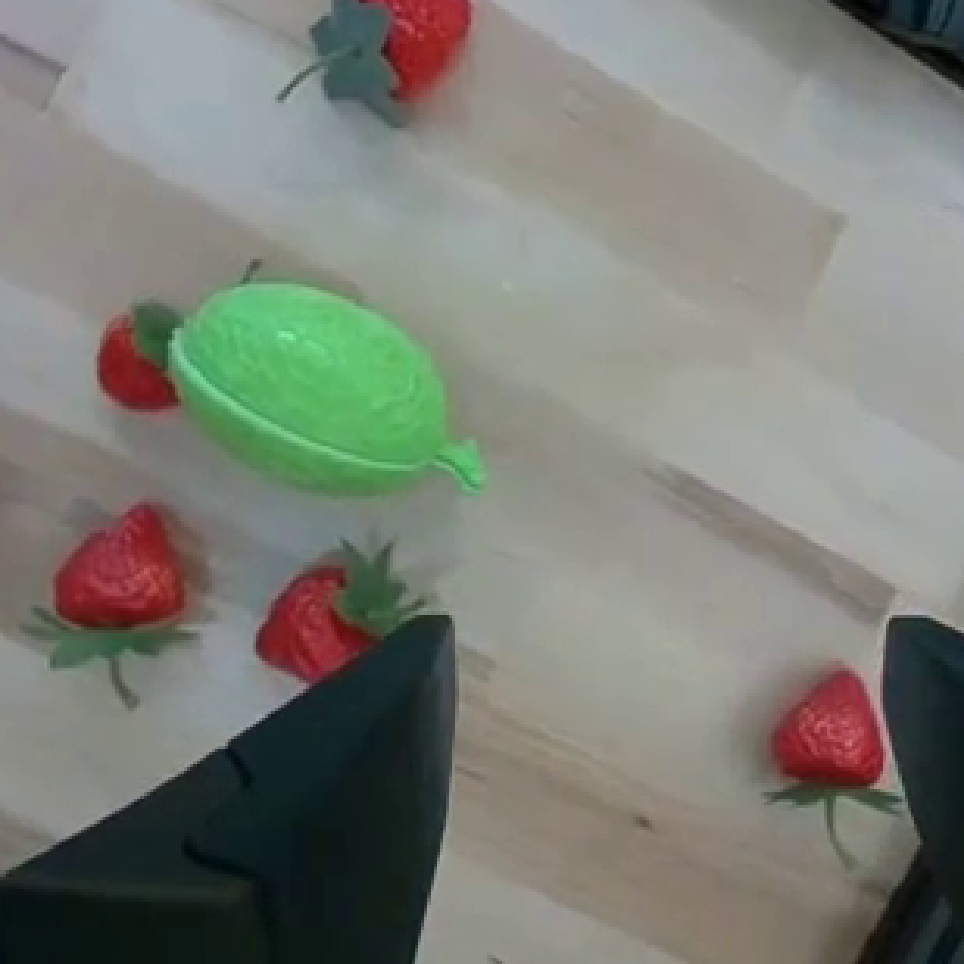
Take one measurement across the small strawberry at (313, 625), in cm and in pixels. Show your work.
True span ≈ 4.1 cm
Edge pixels: (262, 661), (391, 572)
Span in the image = √((391 - 262)² + (661 - 572)²) = 157 px
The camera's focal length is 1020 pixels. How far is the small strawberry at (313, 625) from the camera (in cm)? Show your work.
Depth = focal length · true span / span in the image = 1020 · 4.1 / 157 = 26.6 cm
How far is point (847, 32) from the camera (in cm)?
29.6
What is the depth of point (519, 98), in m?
0.286
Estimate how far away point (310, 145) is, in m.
0.280
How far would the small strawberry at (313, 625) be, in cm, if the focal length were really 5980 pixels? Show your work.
Depth = focal length · true span / span in the image = 5980 · 4.1 / 157 = 156.2 cm
